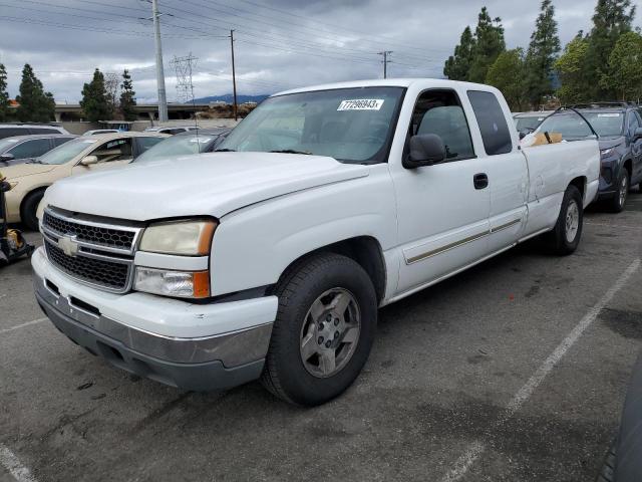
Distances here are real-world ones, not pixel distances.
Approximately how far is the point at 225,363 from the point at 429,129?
2.29m

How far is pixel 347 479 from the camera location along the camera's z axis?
2.32 metres

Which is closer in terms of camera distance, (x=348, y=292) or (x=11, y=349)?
(x=348, y=292)

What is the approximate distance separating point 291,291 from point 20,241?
527 cm

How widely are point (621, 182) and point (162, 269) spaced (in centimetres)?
852

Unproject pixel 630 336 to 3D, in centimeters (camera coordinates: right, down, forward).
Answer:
(225, 70, 375)

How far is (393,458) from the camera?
8.07 ft

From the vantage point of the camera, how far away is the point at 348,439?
262 cm

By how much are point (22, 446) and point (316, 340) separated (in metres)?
1.59

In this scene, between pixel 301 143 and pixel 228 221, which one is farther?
pixel 301 143

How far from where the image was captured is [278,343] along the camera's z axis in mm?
2518

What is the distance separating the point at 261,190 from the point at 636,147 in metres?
9.04

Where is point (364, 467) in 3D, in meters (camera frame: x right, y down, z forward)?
(0.20, 1.05, 2.40)

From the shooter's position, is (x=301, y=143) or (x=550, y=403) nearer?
(x=550, y=403)

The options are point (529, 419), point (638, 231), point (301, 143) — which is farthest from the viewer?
point (638, 231)

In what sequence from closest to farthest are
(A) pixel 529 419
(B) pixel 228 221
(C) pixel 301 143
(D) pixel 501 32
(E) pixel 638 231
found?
(B) pixel 228 221 → (A) pixel 529 419 → (C) pixel 301 143 → (E) pixel 638 231 → (D) pixel 501 32

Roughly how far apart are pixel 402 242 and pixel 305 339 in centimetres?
97

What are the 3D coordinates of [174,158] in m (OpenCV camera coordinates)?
(-1.06, -0.59, 3.71)

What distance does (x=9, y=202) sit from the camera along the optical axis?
8.02m

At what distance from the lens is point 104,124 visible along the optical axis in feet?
217

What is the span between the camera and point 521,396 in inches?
117

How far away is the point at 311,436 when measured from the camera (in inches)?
105

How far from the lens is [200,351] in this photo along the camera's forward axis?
226 centimetres
